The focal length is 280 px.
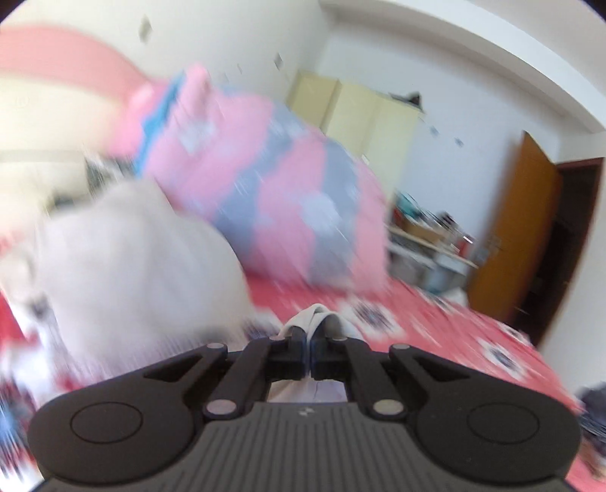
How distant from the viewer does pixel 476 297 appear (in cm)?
210.3

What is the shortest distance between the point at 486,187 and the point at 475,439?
2.826 m

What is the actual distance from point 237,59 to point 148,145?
40.58 inches

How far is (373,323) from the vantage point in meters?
0.800

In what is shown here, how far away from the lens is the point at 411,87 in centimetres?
215.3

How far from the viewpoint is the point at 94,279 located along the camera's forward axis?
0.270 m

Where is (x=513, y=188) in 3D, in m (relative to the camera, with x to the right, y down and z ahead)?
(1.783, -0.605, 1.879)

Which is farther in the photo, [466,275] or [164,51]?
[466,275]

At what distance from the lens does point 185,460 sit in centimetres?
4.2

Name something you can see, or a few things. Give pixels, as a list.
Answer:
- pink headboard (56, 64)
- white shirt (316, 316)

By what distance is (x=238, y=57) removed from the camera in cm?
119.4

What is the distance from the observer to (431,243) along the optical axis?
2118mm

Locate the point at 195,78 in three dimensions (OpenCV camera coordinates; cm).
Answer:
(-28.1, -46.7, 57.9)

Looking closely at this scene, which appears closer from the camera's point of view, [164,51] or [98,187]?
[98,187]

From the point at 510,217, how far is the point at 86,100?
2.758 metres

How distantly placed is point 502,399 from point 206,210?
673 mm

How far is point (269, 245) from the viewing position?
2.437 feet

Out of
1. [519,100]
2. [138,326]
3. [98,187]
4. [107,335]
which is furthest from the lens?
[519,100]
